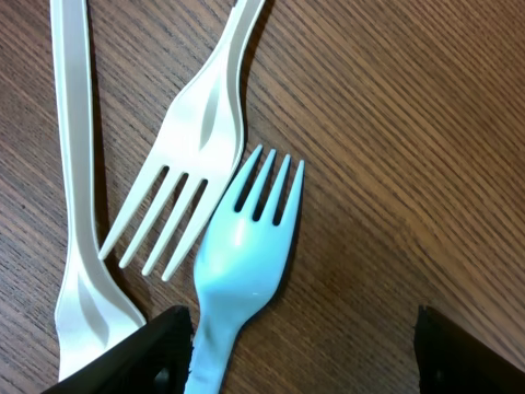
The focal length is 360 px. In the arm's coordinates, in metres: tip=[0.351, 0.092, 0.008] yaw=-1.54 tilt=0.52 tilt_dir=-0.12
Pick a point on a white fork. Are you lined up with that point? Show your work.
White fork: at (199, 143)
Spot straight below the gripper: (297, 306)
Gap right in the image ≈ -0.031 m
Gap up in the image ≈ 0.051 m
Image right, in the arm's axes = (cos(yaw), sin(yaw)) = (cos(-1.54), sin(-1.54)) = (0.031, -1.000)
Image up, in the arm's axes = (-sin(yaw), cos(yaw)) = (1.000, 0.031)
Move = gap right × image right + gap up × image up = -0.031 × (0.031, -1.000) + 0.051 × (1.000, 0.031) = (0.050, 0.033) m
New position = tip + move = (0.351, 0.092) + (0.050, 0.033) = (0.401, 0.125) m
Length of the move = √(0.050² + 0.033²) = 0.060 m
Lined up (within 0.02 m)? 0.060 ≥ 0.02, so no
